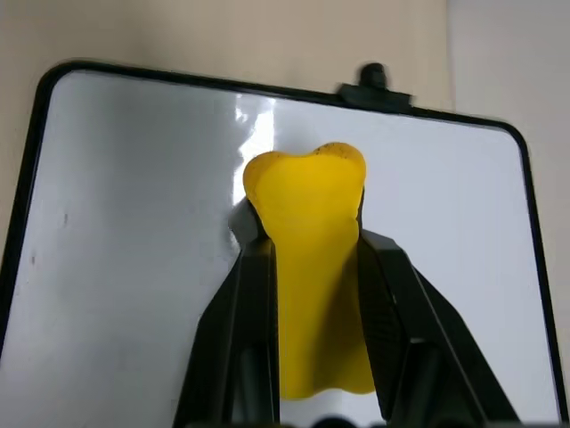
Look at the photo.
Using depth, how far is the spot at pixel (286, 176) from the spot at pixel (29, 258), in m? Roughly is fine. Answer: The spot at pixel (286, 176) and the spot at pixel (29, 258) sit about 0.07 m from each other.
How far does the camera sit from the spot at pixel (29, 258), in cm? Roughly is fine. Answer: In camera coordinates, the spot at pixel (29, 258) has a depth of 9 cm.
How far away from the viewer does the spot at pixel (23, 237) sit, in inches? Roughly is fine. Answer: The distance between the lens and the spot at pixel (23, 237) is 4 in.
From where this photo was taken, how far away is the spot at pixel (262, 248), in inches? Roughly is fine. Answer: The depth of the spot at pixel (262, 248) is 3 in.
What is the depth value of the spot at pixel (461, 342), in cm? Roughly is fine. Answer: Measured from the camera, the spot at pixel (461, 342) is 6 cm away.
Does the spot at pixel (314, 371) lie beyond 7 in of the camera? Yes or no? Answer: No
